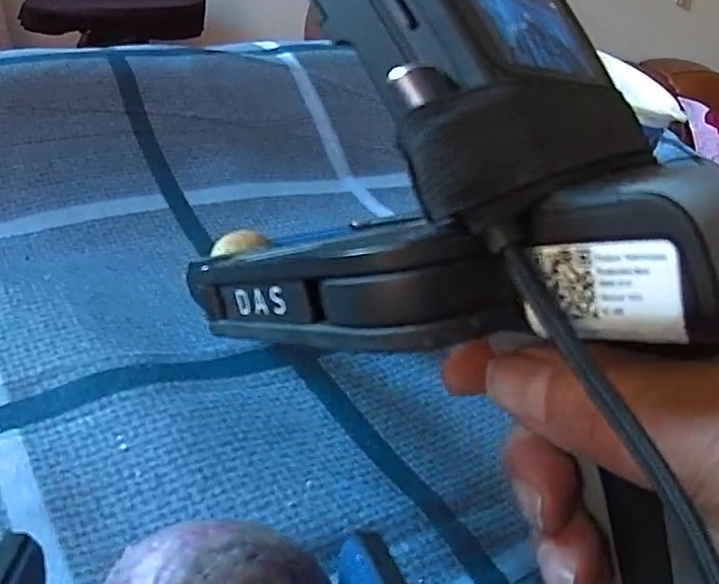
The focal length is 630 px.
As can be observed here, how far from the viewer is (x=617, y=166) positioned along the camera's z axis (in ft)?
0.37

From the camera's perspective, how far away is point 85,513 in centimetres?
14.1

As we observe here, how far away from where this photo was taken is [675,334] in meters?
0.09

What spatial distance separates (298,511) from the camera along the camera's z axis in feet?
0.53

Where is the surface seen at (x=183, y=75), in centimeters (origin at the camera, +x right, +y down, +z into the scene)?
(-8.8, -11.8, 31.1)

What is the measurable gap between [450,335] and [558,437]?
3.0cm

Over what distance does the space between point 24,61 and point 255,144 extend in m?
0.13

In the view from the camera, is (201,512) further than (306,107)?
No

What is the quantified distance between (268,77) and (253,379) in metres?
0.20

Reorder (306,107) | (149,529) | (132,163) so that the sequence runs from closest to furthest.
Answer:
(149,529), (132,163), (306,107)

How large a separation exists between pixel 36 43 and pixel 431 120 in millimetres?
2411

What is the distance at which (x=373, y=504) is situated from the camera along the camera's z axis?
0.17 m

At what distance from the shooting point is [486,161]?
0.343 feet

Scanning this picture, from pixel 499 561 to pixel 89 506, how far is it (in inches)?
4.54

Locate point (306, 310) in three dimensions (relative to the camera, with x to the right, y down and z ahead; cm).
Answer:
(-1.1, 0.4, 12.3)

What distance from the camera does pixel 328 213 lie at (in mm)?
310

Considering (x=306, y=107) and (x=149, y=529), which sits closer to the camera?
(x=149, y=529)

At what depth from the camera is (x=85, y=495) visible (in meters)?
0.15

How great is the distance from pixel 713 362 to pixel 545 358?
0.108 feet

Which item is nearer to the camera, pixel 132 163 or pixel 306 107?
pixel 132 163

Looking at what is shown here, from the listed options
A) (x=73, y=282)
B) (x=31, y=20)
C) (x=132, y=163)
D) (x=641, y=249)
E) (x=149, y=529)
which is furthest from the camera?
(x=31, y=20)

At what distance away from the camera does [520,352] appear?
120 millimetres

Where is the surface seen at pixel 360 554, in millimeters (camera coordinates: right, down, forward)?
(2, 46, 104)
